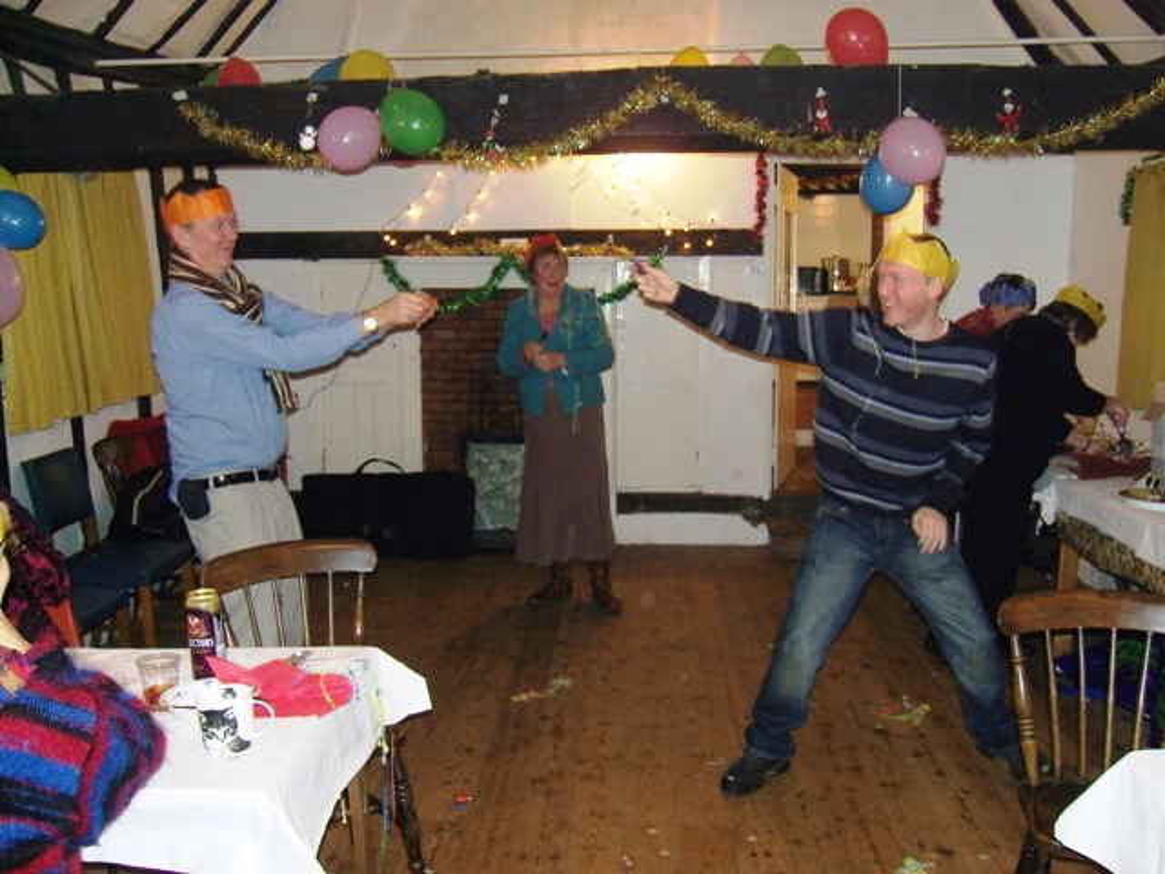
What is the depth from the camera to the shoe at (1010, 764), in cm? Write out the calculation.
Edges: (976, 745), (1051, 776)
Physical size across the line of sight ≈ 24.4 cm
Size in the image = √((1051 − 976)² + (776 − 745)²) = 81 px
Focal length ≈ 1140 px
Depth = focal length × physical size ÷ size in the image = 1140 × 24.4 ÷ 81 = 343.4 cm
